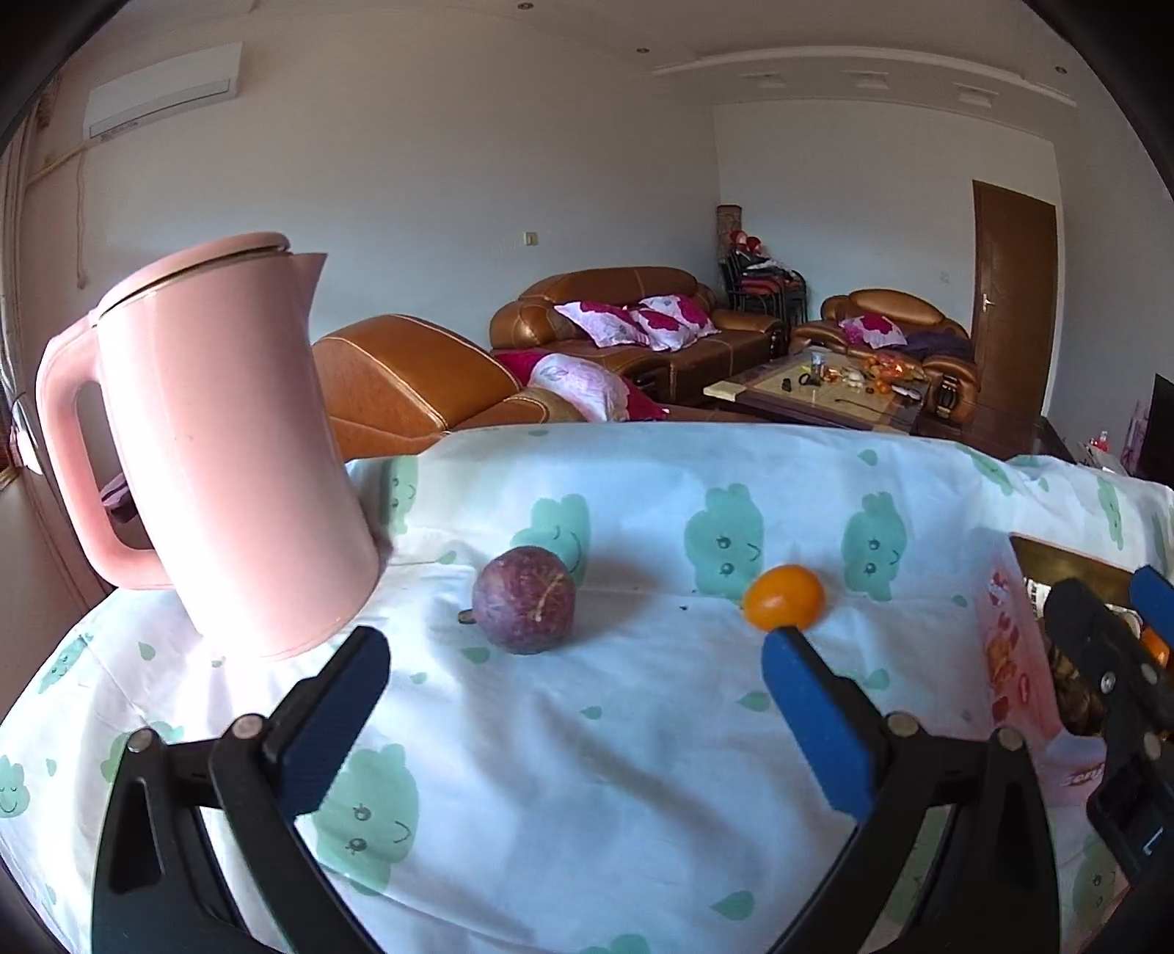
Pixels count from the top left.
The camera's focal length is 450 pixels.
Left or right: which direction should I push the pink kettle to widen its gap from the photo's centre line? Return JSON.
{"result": "left"}
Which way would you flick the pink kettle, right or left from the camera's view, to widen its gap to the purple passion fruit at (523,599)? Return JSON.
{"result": "left"}
